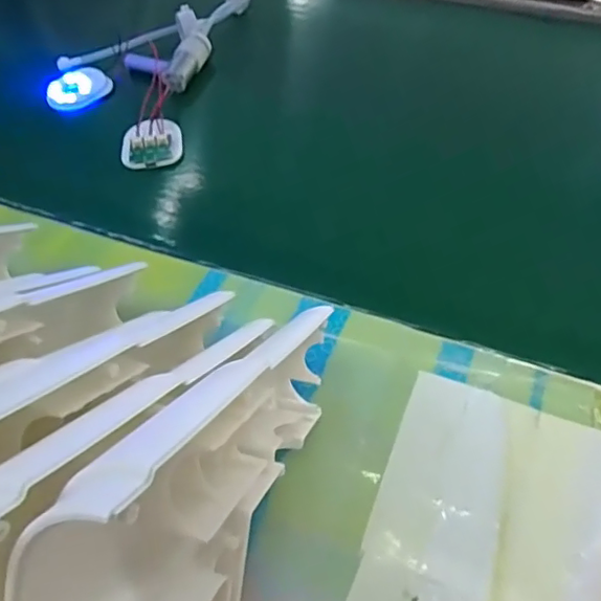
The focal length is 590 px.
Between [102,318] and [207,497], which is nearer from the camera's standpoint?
[207,497]

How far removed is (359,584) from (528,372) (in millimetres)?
152

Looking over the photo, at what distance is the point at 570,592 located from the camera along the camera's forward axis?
10.87 inches

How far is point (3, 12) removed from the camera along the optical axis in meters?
0.863

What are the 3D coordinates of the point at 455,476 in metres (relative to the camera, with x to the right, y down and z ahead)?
(0.080, 0.090, 0.305)

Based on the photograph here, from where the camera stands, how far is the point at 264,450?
25.9 cm

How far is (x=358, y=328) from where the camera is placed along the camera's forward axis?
0.367 metres

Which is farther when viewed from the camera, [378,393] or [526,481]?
[378,393]

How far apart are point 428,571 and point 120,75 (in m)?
0.499

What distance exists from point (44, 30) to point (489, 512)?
0.938 meters

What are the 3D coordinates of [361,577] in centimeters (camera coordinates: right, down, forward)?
(2.9, 13.2, 28.4)

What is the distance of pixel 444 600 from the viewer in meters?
0.279

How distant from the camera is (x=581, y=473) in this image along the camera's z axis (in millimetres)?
304

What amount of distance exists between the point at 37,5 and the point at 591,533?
38.66 inches

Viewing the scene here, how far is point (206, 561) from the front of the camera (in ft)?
0.717

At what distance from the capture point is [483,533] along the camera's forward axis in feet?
0.955

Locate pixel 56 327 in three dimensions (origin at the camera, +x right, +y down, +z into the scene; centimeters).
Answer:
(-12.8, 1.4, 31.2)

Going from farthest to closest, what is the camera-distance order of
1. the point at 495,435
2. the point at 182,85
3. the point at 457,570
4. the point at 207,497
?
the point at 182,85
the point at 495,435
the point at 457,570
the point at 207,497

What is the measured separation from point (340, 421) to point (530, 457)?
10.0 cm

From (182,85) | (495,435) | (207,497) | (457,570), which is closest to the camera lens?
(207,497)

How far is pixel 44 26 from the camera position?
0.909 meters

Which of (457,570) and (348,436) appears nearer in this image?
(457,570)

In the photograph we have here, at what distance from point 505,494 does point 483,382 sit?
6.4 cm
